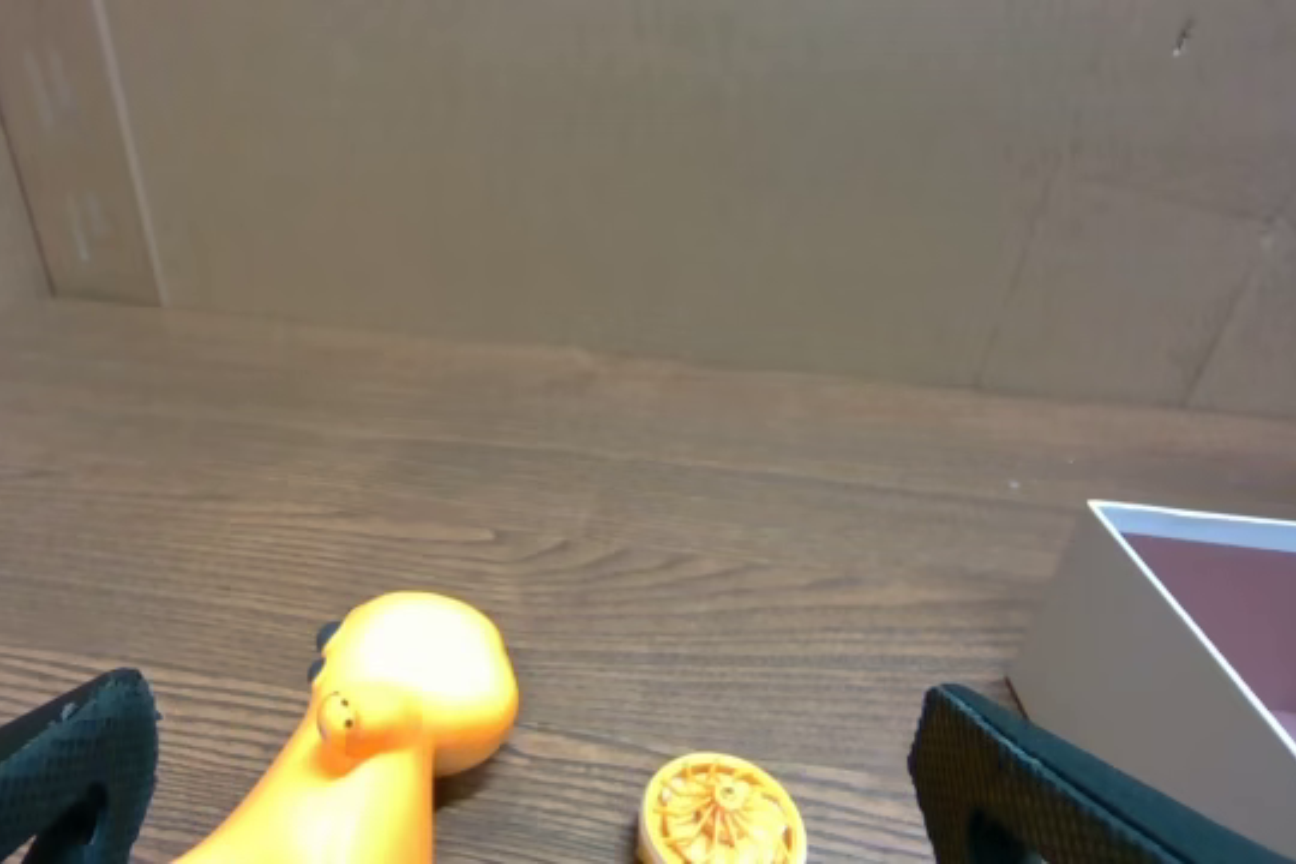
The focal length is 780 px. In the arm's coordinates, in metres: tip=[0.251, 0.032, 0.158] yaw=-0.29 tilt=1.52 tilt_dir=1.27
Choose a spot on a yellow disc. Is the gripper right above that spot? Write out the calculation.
Yellow disc: at (716, 812)
Going straight down, the gripper lands: below the image
Error right in the image: about 0.064 m
Error up in the image: about 0.090 m
Image right, in the arm's axes = (cos(yaw), sin(yaw)) = (cos(-0.29), sin(-0.29)) = (0.958, -0.286)
Image up, in the arm's axes = (-sin(yaw), cos(yaw)) = (0.286, 0.958)
Move = error right * image right + error up * image up = 0.064 * (0.958, -0.286) + 0.090 * (0.286, 0.958) = (0.087, 0.068) m
Target = tip + move = (0.251, 0.032) + (0.087, 0.068) = (0.338, 0.100) m
Distance to move = sqrt(0.087^2 + 0.068^2) = 0.110 m
Lined up (within 0.02 m)? 0.110 >= 0.02, so no
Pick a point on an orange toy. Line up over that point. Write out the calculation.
Orange toy: at (411, 706)
Going straight down, the gripper lands: below the image
Error right in the image: about -0.033 m
Error up in the image: about 0.096 m
Image right, in the arm's axes = (cos(yaw), sin(yaw)) = (cos(-0.29), sin(-0.29)) = (0.958, -0.286)
Image up, in the arm's axes = (-sin(yaw), cos(yaw)) = (0.286, 0.958)
Move = error right * image right + error up * image up = -0.033 * (0.958, -0.286) + 0.096 * (0.286, 0.958) = (-0.004, 0.101) m
Target = tip + move = (0.251, 0.032) + (-0.004, 0.101) = (0.247, 0.133) m
Distance to move = sqrt((-0.004)^2 + 0.101^2) = 0.101 m
Already lined up (within 0.02 m)? 0.101 >= 0.02, so no
